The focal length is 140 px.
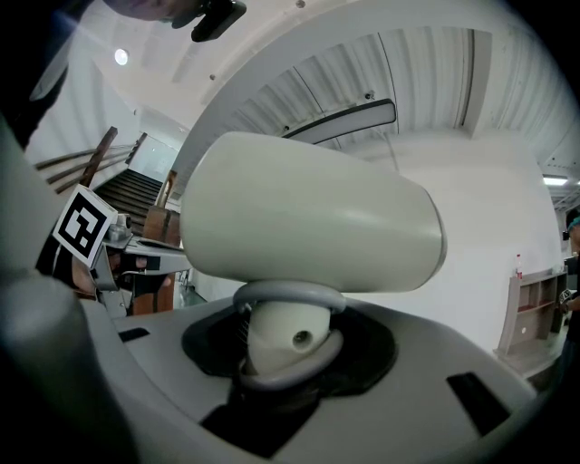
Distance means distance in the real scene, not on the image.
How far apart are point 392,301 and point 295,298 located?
1348 mm

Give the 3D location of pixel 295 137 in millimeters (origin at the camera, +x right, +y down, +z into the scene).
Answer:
(73, -944, 1236)

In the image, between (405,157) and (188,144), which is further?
(188,144)

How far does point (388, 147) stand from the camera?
128.5 cm

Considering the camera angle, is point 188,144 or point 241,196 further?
point 188,144

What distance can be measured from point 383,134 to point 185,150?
3.036 meters

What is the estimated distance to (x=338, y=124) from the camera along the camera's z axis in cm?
100.9

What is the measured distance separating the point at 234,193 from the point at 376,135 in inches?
84.39

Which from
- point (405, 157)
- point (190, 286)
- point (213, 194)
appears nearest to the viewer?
point (213, 194)

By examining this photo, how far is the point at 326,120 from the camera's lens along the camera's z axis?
39.53 inches

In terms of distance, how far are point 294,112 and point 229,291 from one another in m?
3.030

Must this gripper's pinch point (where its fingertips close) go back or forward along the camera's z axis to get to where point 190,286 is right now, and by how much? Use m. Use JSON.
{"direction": "forward", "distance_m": 3.495}

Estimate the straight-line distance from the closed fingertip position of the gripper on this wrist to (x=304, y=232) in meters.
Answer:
0.077

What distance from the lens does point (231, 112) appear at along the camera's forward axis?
1278 millimetres

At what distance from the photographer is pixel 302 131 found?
1158 mm

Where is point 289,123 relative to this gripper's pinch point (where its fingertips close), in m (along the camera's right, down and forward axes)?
(0.018, -1.385, 1.356)

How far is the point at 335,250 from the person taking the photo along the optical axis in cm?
5.4

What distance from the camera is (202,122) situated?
4.358 ft

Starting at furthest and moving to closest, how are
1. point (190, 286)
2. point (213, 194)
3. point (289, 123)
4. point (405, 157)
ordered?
point (190, 286) > point (289, 123) > point (405, 157) > point (213, 194)

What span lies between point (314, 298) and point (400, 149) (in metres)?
1.962

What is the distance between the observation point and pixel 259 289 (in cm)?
6.2

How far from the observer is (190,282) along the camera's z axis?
12.326 feet

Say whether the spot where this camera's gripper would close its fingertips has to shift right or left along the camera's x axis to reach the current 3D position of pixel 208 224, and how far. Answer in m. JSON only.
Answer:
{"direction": "left", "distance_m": 0.025}

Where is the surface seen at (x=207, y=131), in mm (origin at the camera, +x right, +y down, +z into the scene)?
(-1145, -1385, 1517)

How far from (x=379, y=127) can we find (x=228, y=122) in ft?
6.220

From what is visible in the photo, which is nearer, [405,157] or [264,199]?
[264,199]

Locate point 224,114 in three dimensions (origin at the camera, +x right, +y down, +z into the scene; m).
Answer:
(-0.783, -1.409, 1.287)
